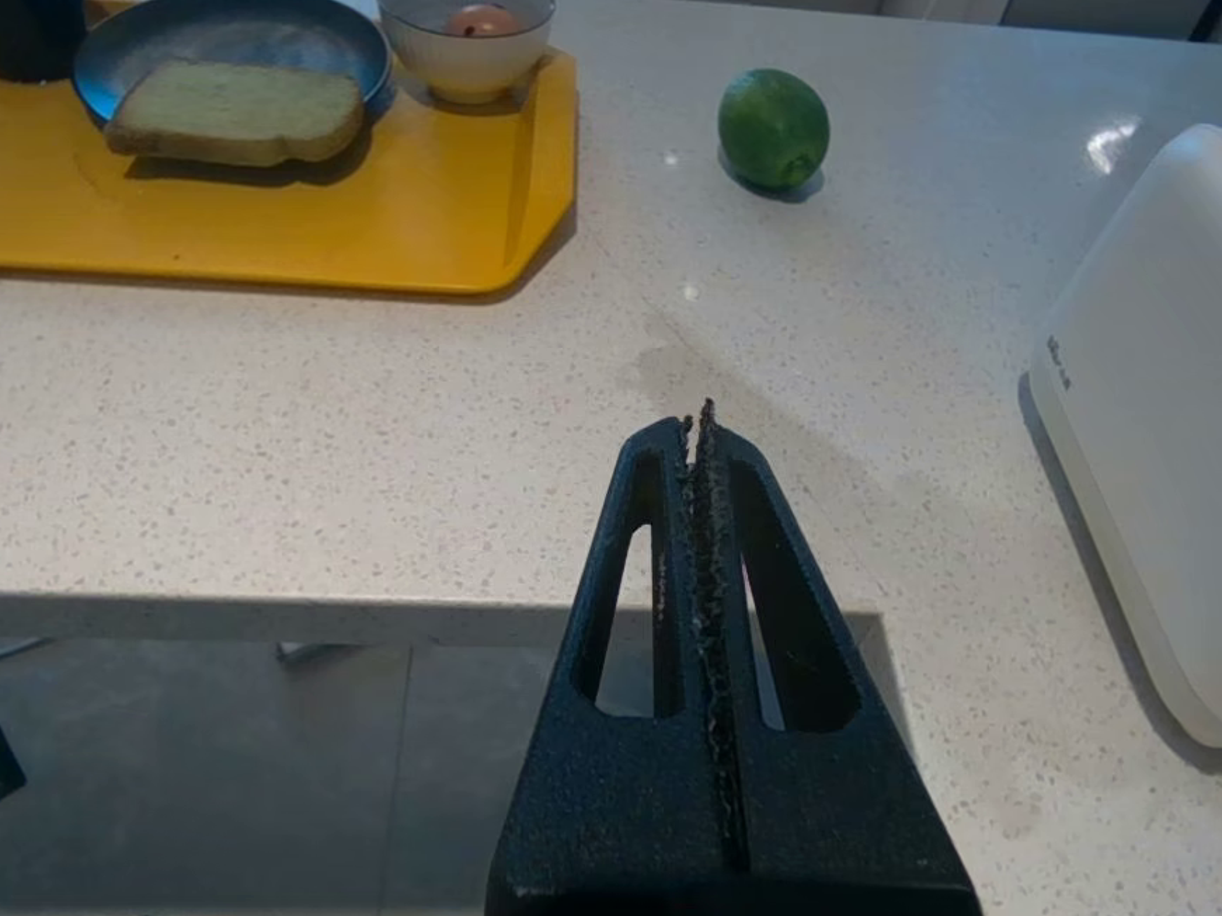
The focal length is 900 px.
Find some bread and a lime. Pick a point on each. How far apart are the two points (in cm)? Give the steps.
Bread: at (256, 117), depth: about 52.8 cm
Lime: at (773, 112), depth: about 55.3 cm
Gap across the image: about 31.0 cm
Depth gap = 55.3 - 52.8 = 2.5 cm
Straight-line distance = sqrt(gap across the image^2 + depth gap^2) = sqrt(31.0^2 + 2.5^2) = 31.1 cm
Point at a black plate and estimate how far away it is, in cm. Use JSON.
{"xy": [150, 35], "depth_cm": 60.8}
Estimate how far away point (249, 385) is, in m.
0.45
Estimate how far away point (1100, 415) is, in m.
0.40
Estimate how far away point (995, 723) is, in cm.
36.9
